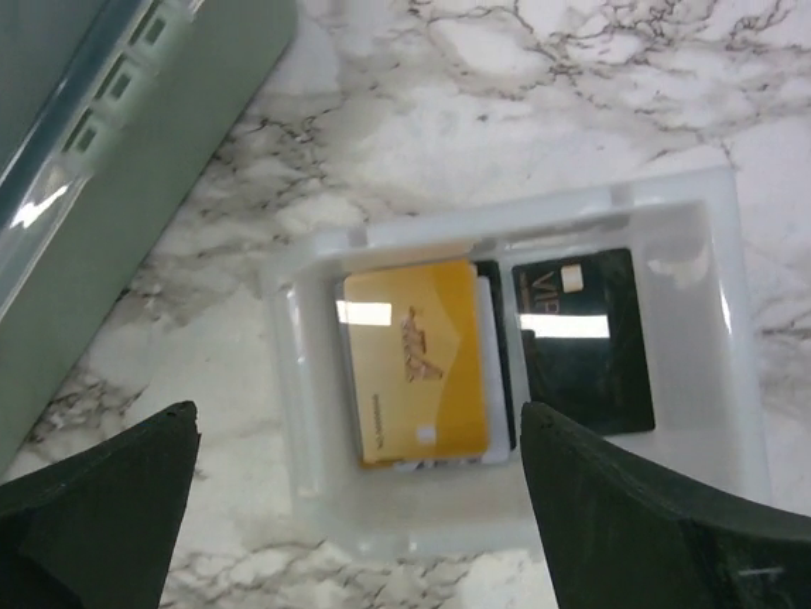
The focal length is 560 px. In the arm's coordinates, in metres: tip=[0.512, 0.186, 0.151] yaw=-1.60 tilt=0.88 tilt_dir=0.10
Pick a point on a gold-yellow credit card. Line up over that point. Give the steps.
Gold-yellow credit card: at (407, 318)
Going straight down, the gripper lands at: (404, 387)
Gap right in the image ≈ 0.002 m
Gap up in the image ≈ 0.030 m
Image right, in the arm's axes = (cos(yaw), sin(yaw)) = (cos(-1.60), sin(-1.60)) = (-0.029, -1.000)
Image up, in the arm's axes = (-sin(yaw), cos(yaw)) = (1.000, -0.029)
Move = gap right · image right + gap up · image up = 0.002 · (-0.029, -1.000) + 0.030 · (1.000, -0.029) = (0.030, -0.003) m
Target = tip + move = (0.512, 0.186) + (0.030, -0.003) = (0.542, 0.183) m
Length of the move = √(0.030² + (-0.003)²) = 0.030 m
Lined up before the move (within 0.02 m)? 0.030 ≥ 0.02, so no
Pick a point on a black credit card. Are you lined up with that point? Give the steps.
Black credit card: at (579, 317)
Going straight down, the gripper lands at: (404, 387)
Gap right in the image ≈ 0.080 m
Gap up in the image ≈ 0.029 m
Image right, in the arm's axes = (cos(yaw), sin(yaw)) = (cos(-1.60), sin(-1.60)) = (-0.029, -1.000)
Image up, in the arm's axes = (-sin(yaw), cos(yaw)) = (1.000, -0.029)
Move = gap right · image right + gap up · image up = 0.080 · (-0.029, -1.000) + 0.029 · (1.000, -0.029) = (0.027, -0.081) m
Target = tip + move = (0.512, 0.186) + (0.027, -0.081) = (0.539, 0.105) m
Length of the move = √(0.027² + (-0.081)²) = 0.085 m
Lined up (within 0.02 m)? 0.085 ≥ 0.02, so no
